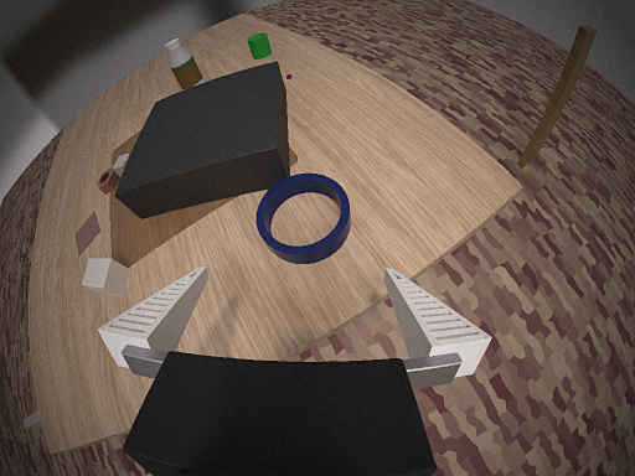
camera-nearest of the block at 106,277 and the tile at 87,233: The block.
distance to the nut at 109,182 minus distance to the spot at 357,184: 67 mm.
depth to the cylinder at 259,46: 455 mm.
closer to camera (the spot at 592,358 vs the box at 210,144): The box at 210,144.
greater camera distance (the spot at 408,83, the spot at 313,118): The spot at 408,83.
